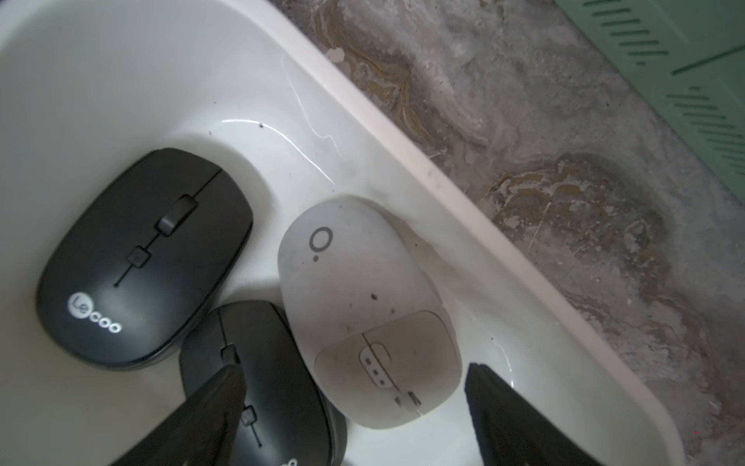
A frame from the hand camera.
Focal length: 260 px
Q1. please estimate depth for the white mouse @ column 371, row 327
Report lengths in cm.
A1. Roughly 9.8 centimeters.

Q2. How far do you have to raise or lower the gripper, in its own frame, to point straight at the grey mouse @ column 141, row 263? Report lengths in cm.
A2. Up: 3.3 centimeters.

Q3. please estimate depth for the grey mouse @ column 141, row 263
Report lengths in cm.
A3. Roughly 9.9 centimeters.

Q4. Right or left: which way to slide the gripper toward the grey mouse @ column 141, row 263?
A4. Left.

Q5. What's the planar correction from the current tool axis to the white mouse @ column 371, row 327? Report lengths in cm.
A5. Right: 0.4 centimeters; up: 1.3 centimeters.

